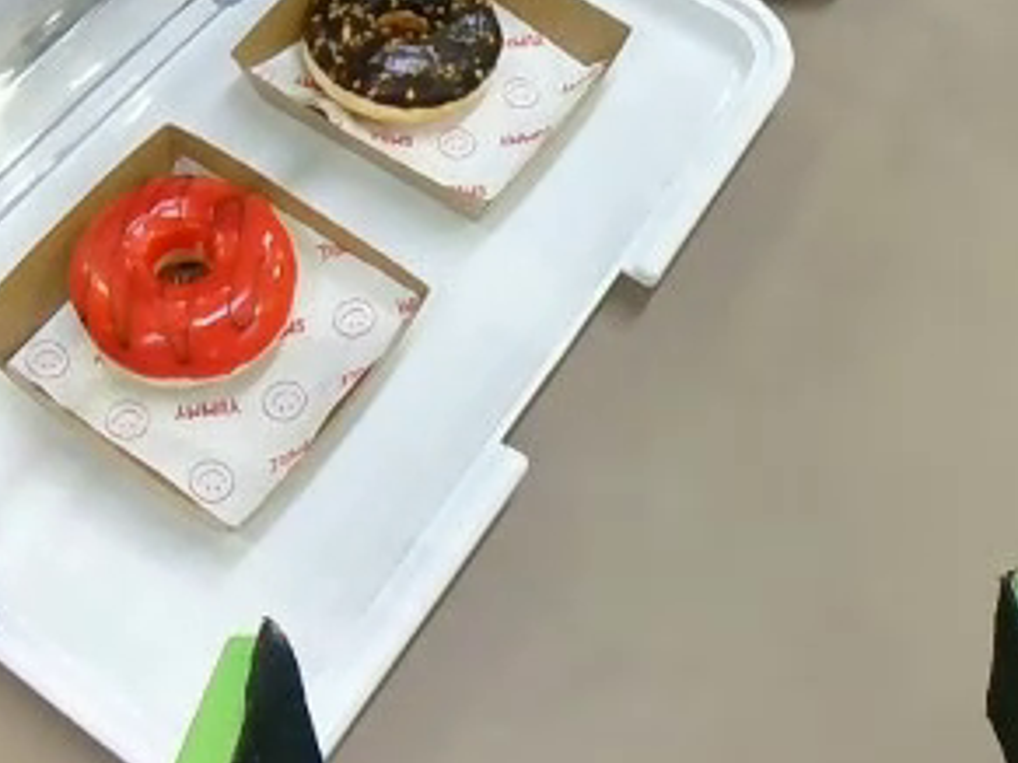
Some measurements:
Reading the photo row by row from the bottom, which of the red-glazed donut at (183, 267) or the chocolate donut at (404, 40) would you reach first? the red-glazed donut
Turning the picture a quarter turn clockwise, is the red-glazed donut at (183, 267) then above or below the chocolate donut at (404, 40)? above
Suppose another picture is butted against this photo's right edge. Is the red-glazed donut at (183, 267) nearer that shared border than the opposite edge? no
